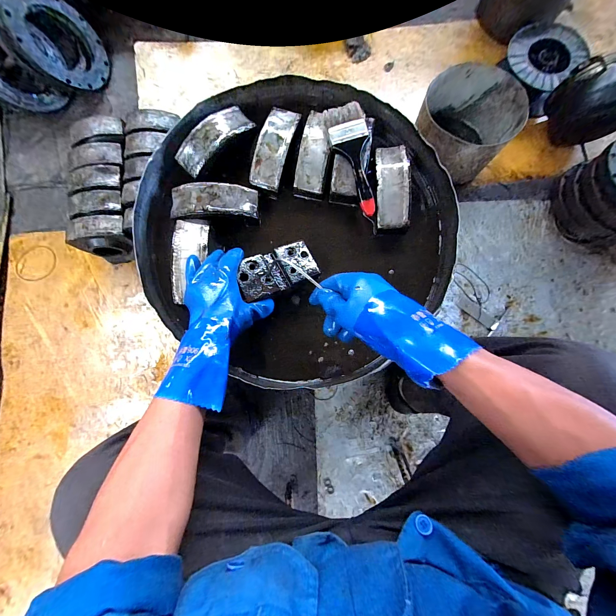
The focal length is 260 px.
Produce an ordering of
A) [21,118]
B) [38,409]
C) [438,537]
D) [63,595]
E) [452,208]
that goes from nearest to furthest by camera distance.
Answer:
[63,595]
[438,537]
[452,208]
[38,409]
[21,118]

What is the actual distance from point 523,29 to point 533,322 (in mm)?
934

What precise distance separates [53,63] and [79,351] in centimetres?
91.2

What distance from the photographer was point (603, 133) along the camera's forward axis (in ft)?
2.617

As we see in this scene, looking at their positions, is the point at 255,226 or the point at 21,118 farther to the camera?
the point at 21,118

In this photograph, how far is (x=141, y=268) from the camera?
0.451 m

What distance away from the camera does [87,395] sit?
0.826 m

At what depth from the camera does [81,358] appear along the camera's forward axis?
848 mm

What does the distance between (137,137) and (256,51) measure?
56.6 cm

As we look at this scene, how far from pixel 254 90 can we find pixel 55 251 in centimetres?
86.2

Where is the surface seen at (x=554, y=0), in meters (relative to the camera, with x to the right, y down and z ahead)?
(0.768, -0.959, 0.822)

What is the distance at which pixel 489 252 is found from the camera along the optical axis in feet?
2.878

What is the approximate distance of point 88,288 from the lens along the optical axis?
86.6 cm

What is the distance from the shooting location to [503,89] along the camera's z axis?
786 mm

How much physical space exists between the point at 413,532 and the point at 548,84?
128.7 cm

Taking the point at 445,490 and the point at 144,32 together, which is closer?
the point at 445,490

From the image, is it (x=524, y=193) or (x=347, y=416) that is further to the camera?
(x=524, y=193)

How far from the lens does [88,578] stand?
205mm

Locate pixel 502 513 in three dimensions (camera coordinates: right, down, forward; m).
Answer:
(0.239, 0.252, 0.323)

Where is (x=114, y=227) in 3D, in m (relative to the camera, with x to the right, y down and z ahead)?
(-0.523, -0.218, 0.712)

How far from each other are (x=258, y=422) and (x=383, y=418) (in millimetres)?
378

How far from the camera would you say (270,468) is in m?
0.784

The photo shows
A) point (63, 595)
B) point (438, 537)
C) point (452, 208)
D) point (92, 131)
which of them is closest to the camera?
point (63, 595)
